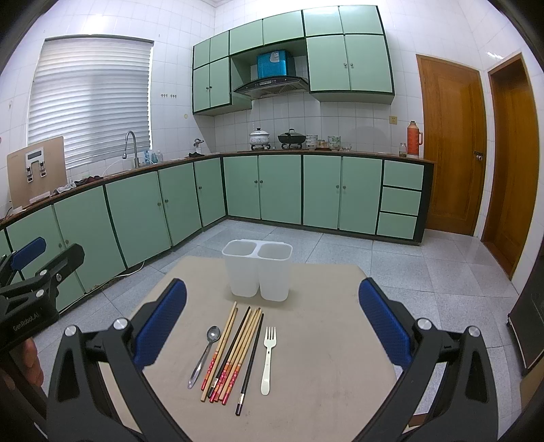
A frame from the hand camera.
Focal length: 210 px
How far does the two-compartment holder at pixel <257, 272> sit from pixel <360, 150> (m)?
2.05 meters.
How far does pixel <242, 134> sit from pixel <104, 244> (m)?
2.12 meters.
How far does pixel <362, 54> sit from pixel <421, 83> (m)?
0.78 meters.
